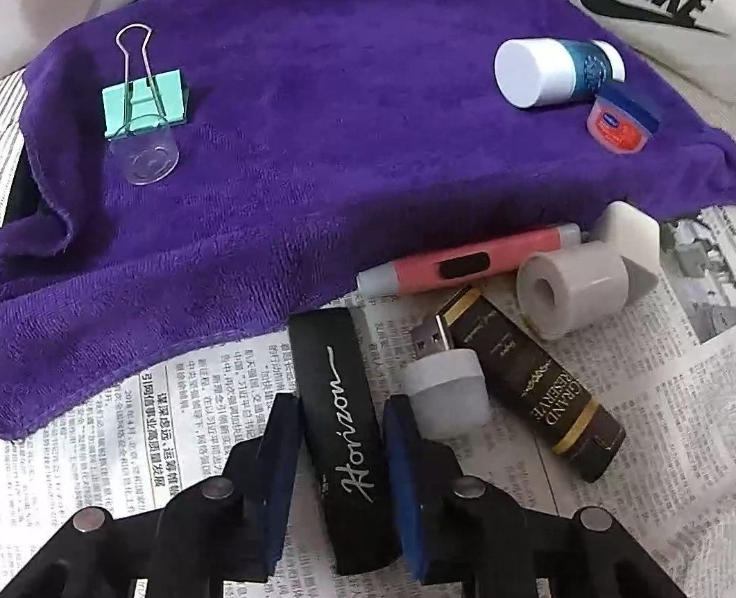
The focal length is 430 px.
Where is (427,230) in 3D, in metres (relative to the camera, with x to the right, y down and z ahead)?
(0.018, -0.021, 0.129)

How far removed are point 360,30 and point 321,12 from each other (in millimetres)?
30

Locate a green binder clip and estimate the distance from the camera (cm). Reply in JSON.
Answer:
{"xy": [146, 101], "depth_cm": 16.5}

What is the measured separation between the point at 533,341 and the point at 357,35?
20.1 cm

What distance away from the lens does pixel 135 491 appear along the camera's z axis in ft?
0.359

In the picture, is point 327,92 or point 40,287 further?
point 327,92

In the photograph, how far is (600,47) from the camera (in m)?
0.182

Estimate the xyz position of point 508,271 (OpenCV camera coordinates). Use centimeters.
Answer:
(4.9, -1.0, 14.3)

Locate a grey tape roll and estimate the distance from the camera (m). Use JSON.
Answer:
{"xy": [568, 289], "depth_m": 0.122}

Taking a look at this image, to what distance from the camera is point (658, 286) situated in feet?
0.524

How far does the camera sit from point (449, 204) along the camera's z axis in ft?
0.404

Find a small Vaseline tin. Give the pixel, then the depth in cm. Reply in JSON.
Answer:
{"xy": [621, 118], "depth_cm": 17.1}

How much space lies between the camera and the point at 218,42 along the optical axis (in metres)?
0.209

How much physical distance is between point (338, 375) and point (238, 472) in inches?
1.76

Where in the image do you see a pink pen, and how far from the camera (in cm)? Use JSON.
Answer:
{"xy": [472, 261], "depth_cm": 13.7}

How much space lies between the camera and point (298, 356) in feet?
0.411

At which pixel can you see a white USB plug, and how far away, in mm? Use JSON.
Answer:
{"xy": [444, 379], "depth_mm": 112}

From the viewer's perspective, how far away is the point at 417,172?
168mm

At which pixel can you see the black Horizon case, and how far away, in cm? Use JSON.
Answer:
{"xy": [347, 433], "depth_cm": 11.4}

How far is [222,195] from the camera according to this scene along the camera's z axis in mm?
157

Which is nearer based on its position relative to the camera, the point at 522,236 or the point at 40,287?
the point at 40,287

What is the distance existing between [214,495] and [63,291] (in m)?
0.075

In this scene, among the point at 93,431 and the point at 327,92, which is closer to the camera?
the point at 93,431
